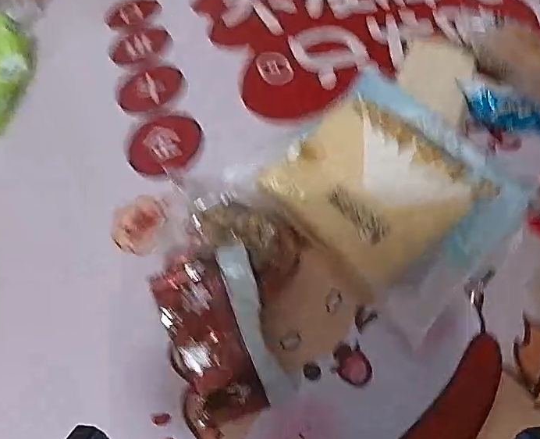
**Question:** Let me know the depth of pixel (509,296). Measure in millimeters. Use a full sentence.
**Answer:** The estimated depth of pixel (509,296) from the camera is 255 millimetres.

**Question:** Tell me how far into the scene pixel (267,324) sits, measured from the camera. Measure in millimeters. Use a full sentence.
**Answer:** As far as I can tell, pixel (267,324) is 258 millimetres from the camera.

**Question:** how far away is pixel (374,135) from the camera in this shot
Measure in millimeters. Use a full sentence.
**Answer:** Relative to the camera, pixel (374,135) sits at a depth of 287 millimetres.

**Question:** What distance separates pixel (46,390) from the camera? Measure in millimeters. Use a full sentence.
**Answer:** From the lens, pixel (46,390) is about 247 millimetres away.

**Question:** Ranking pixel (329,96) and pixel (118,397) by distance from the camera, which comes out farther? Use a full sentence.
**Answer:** Between pixel (329,96) and pixel (118,397), the greater distance from the camera belongs to pixel (329,96).

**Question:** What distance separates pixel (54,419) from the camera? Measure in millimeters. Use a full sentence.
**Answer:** The depth of pixel (54,419) is 236 millimetres.

